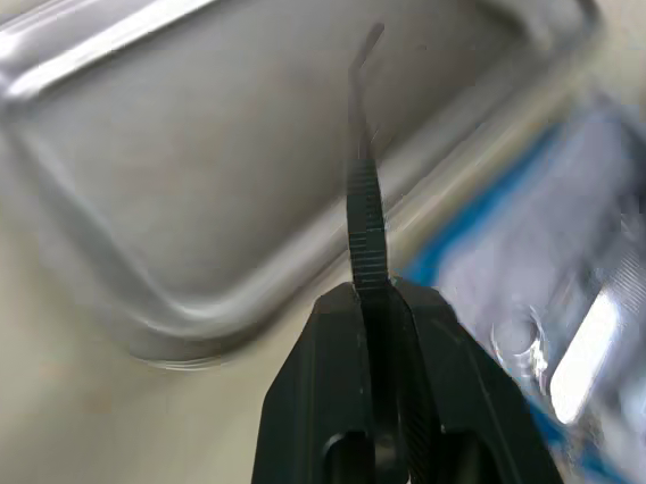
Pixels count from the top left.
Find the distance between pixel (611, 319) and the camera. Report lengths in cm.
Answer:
18.7
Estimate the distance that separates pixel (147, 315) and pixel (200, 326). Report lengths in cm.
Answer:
2.3
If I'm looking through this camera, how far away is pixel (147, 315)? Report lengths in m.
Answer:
0.180
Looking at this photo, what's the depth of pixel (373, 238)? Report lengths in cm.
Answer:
9.7
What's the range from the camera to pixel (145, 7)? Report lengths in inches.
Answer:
10.0
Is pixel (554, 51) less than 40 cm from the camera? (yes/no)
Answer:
yes
